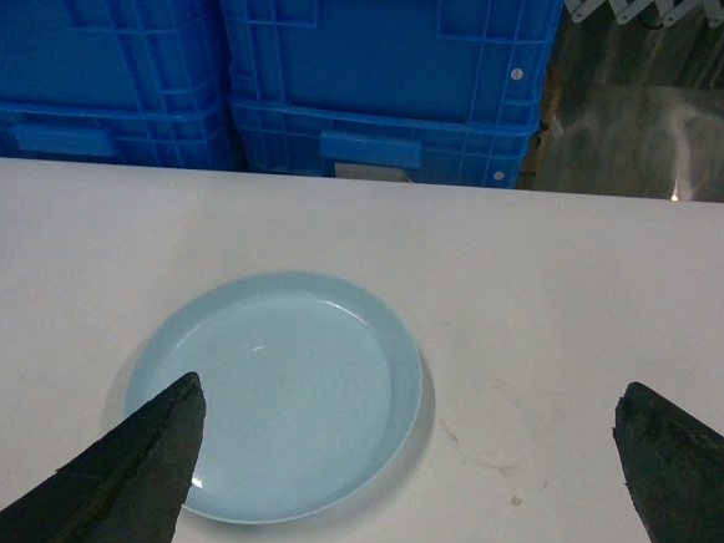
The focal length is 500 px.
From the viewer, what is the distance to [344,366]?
34.3 cm

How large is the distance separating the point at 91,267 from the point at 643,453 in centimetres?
42.7

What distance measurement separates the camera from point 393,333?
13.96 inches

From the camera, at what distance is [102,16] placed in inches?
17.21

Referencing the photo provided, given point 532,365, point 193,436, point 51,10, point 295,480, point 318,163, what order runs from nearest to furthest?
point 193,436
point 295,480
point 532,365
point 51,10
point 318,163

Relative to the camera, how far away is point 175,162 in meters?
0.54

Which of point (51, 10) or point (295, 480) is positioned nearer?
point (295, 480)

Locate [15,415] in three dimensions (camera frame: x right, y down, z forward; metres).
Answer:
(-0.219, 0.091, 0.315)

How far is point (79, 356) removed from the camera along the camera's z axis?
13.72 inches

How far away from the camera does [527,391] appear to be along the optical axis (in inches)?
13.13

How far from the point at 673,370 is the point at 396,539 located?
23.0 centimetres

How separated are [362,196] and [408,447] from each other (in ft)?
0.86

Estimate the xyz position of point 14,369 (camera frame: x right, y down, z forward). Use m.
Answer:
(-0.238, 0.067, 0.340)

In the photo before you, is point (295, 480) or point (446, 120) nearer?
point (295, 480)

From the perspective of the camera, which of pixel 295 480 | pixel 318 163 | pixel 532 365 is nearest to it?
pixel 295 480

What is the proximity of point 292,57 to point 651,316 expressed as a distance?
386 millimetres

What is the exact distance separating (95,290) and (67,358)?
6.6cm

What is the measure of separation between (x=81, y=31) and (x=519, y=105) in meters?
0.40

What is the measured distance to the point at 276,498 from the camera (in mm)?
278

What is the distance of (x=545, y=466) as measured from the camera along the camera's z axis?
0.29 metres

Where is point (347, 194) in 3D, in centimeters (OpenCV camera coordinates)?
(-1.5, -7.5, 49.1)

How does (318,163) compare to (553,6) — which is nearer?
(553,6)

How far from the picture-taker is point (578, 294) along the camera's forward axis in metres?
0.40
